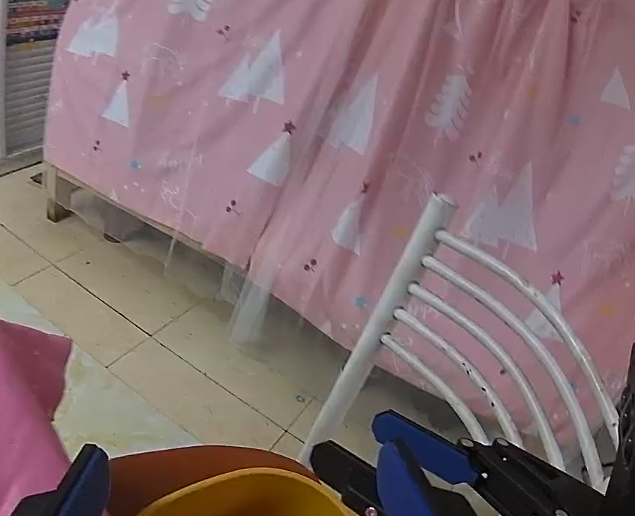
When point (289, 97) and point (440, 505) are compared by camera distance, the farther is point (289, 97).
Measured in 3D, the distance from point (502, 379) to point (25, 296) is 1.431 m.
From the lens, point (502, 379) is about 1.055 m away.
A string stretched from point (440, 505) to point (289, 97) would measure 1.173 m.
